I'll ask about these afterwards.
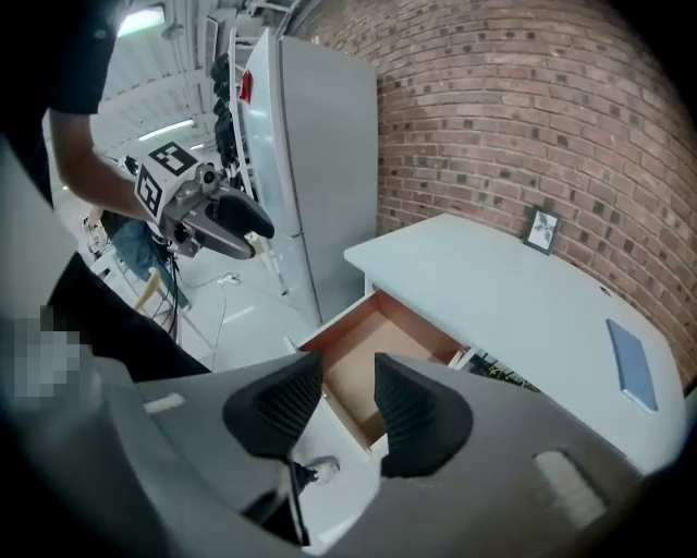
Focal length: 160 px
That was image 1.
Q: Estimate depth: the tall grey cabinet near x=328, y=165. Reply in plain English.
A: Estimated at 24.0 inches.
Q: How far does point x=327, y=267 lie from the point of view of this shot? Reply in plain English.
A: That's 33.8 inches.
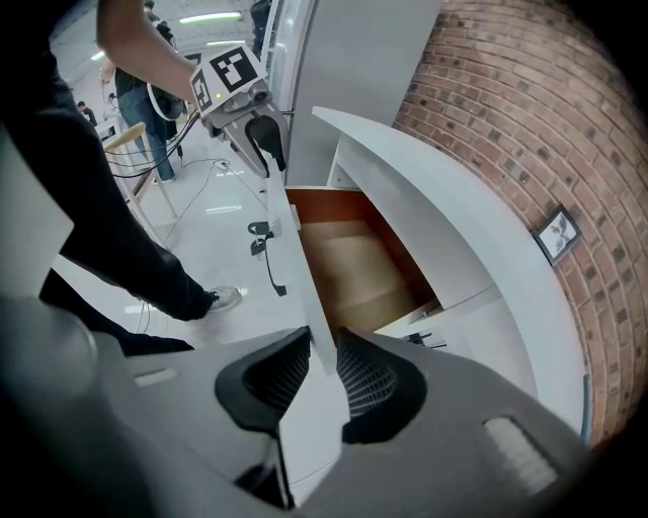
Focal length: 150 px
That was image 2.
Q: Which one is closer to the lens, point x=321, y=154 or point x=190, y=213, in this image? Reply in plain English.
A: Point x=321, y=154 is in front.
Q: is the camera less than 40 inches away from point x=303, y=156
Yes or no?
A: Yes
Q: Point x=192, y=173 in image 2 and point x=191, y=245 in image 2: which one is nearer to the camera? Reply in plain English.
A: The nearer one is point x=191, y=245 in image 2.
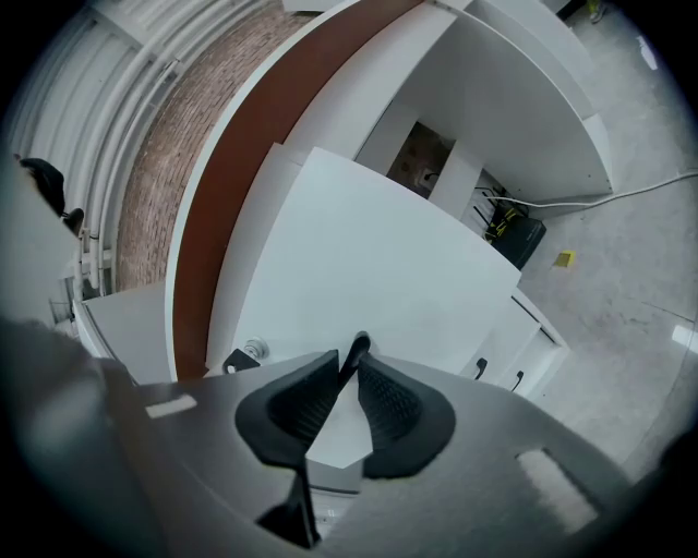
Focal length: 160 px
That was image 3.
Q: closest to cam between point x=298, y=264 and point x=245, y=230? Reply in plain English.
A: The nearer one is point x=298, y=264.
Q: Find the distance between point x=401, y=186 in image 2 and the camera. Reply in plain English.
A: Roughly 6.2 inches from the viewpoint.
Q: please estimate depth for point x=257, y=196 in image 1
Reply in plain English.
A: About 35.0 inches from the camera.
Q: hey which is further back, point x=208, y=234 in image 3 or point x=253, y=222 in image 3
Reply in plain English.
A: Point x=253, y=222 in image 3 is further away.
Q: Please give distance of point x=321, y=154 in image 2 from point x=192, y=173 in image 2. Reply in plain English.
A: I'd say 54.9 inches.
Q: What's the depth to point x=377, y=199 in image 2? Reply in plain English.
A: Around 7.8 inches.
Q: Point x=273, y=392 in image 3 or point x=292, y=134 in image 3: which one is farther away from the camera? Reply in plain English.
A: Point x=292, y=134 in image 3 is further.
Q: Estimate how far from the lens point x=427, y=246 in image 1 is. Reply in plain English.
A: Point x=427, y=246 in image 1 sits about 16.4 inches away.
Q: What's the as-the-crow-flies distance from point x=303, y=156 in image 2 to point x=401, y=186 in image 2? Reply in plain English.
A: About 22.7 inches apart.
